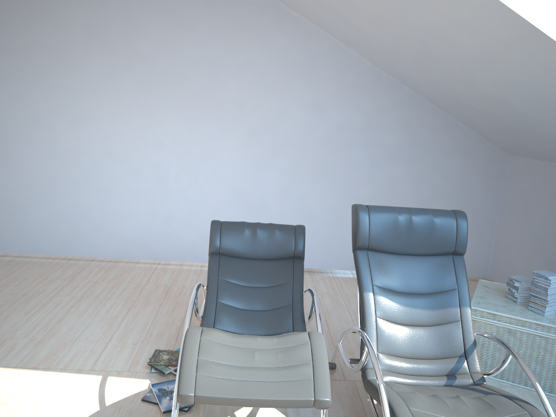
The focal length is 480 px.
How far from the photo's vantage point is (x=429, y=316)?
9.58ft

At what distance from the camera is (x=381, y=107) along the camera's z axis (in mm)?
5279

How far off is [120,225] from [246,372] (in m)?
3.74

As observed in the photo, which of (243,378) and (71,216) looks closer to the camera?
(243,378)

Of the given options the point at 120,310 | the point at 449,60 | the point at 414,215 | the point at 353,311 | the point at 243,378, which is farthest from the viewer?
the point at 353,311

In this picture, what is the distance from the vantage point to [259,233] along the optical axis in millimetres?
3664

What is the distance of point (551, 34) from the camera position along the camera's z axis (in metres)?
2.38

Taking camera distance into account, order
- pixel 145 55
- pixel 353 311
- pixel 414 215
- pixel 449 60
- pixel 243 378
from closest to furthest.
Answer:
pixel 243 378 < pixel 414 215 < pixel 449 60 < pixel 353 311 < pixel 145 55

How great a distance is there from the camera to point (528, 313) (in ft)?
11.4

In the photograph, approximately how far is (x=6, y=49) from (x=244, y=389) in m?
4.70

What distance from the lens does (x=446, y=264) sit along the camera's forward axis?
3073 millimetres

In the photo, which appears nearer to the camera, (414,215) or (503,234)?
(414,215)

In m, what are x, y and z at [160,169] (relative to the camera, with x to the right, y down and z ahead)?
(-1.30, -0.43, 5.32)

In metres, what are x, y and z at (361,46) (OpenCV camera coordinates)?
(0.83, -1.61, 4.79)

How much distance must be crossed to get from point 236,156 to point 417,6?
276 centimetres

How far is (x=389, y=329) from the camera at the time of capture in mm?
2845

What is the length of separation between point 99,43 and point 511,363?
4.80 metres

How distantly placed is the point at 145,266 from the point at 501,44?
415 cm

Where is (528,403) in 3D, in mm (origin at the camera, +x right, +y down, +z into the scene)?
(1182, 922, 2276)

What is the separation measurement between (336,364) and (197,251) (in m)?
2.47

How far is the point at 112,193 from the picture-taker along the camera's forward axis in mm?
5347

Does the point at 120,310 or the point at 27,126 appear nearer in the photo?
the point at 120,310

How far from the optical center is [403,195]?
18.0 feet
